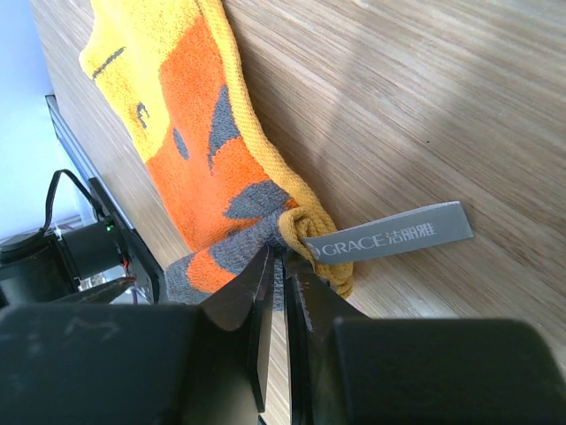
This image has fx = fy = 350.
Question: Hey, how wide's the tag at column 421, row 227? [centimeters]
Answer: 1.2 centimeters.

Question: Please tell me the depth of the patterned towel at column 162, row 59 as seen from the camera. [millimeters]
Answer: 174 millimeters.

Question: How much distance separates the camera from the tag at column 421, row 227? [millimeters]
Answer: 104 millimeters.

